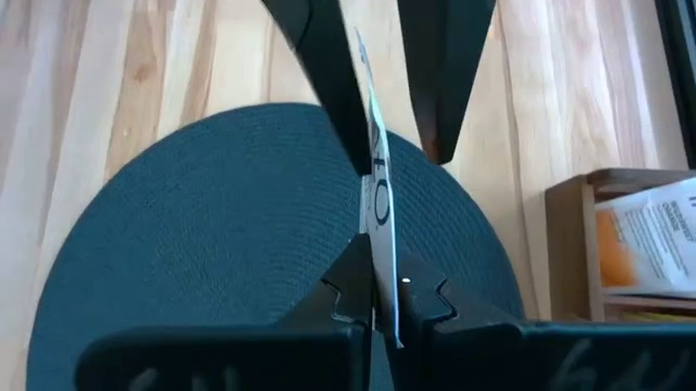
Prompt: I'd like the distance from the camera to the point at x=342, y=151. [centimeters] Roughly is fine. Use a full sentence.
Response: From where the picture was taken, the point at x=342, y=151 is about 30 cm away.

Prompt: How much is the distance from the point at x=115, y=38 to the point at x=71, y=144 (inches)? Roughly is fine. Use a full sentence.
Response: The direct distance between the point at x=115, y=38 and the point at x=71, y=144 works out to 4 in.

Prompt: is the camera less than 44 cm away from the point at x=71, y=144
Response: yes

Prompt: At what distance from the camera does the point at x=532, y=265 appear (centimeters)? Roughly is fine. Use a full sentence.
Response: The point at x=532, y=265 appears at a camera distance of 27 cm.

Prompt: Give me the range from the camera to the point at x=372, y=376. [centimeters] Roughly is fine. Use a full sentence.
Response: Seen from the camera, the point at x=372, y=376 lies at a depth of 26 cm.

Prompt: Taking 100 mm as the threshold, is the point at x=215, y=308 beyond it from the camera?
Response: yes

